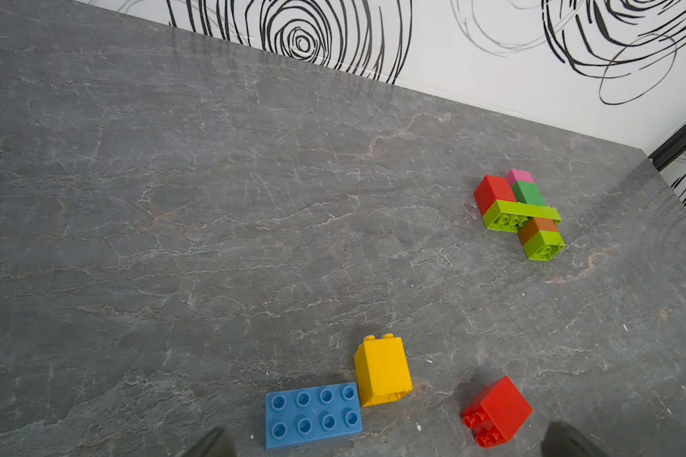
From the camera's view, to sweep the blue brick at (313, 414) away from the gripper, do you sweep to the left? yes
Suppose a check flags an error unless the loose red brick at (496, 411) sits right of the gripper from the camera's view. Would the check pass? yes
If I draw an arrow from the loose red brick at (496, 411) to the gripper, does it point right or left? left
